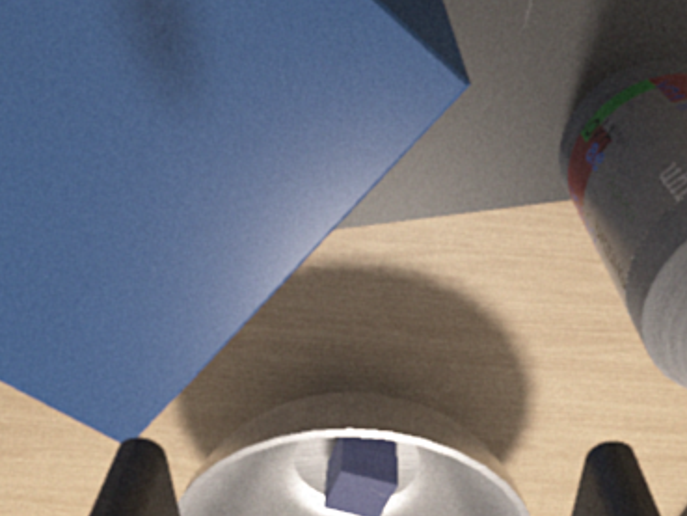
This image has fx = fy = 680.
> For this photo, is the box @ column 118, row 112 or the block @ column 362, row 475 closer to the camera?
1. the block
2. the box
2. the box
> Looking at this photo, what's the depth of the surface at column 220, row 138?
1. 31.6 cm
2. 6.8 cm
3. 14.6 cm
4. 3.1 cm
3. 14.6 cm
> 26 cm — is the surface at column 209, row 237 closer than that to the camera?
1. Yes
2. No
1. Yes
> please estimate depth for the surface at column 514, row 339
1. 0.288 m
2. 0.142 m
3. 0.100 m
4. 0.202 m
1. 0.288 m
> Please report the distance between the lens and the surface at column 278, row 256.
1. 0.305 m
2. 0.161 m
2. 0.161 m
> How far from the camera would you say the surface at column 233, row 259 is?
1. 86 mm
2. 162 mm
2. 162 mm
